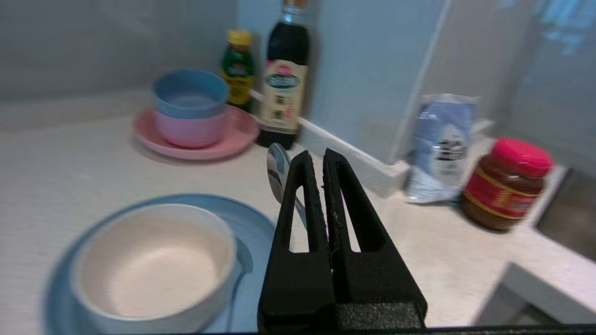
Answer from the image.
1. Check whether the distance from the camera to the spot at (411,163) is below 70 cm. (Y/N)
Y
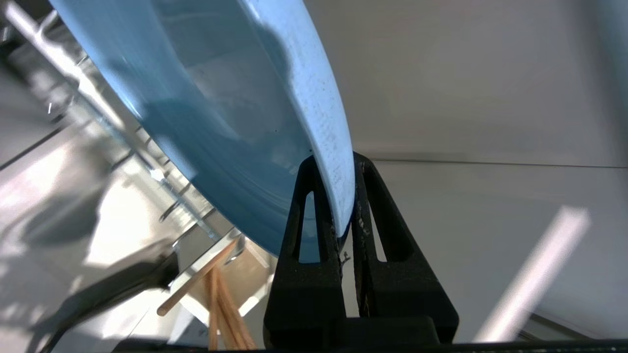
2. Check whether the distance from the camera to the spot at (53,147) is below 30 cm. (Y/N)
N
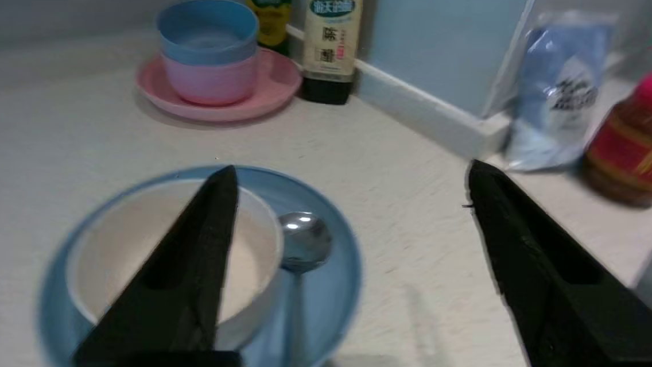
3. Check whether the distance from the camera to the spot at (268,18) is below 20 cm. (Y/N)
N
